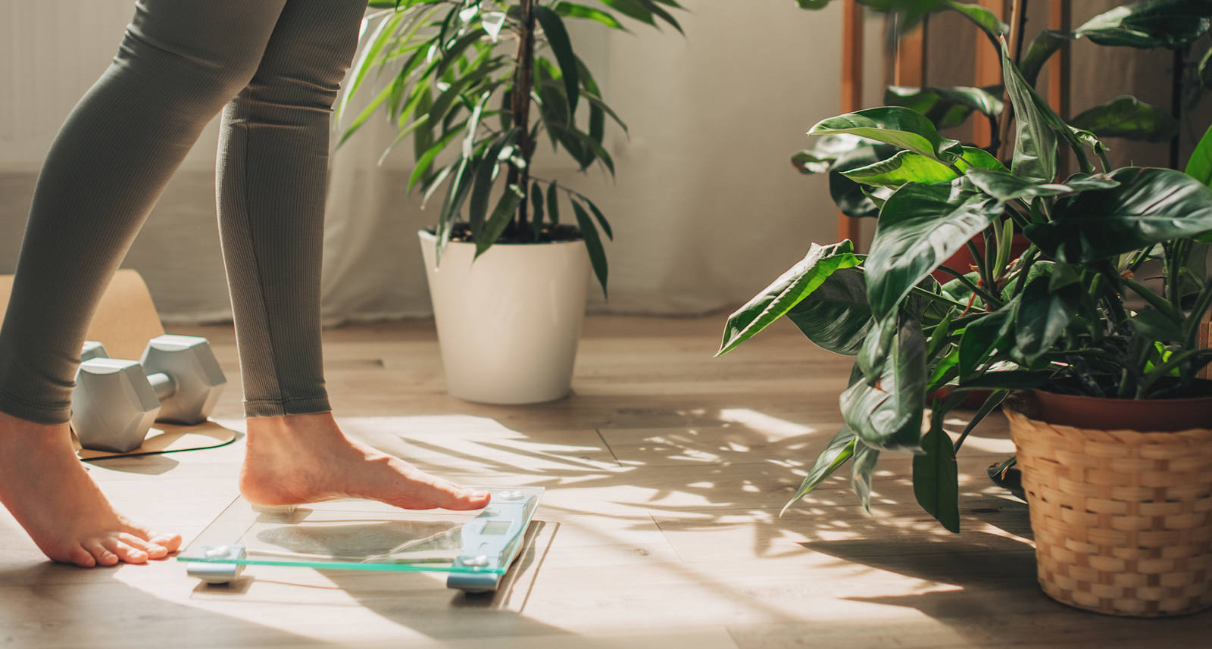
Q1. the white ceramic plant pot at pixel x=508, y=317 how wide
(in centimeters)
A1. 21 cm

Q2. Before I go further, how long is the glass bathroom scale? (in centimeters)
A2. 31 cm

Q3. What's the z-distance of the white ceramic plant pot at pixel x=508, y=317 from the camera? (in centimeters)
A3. 211 cm

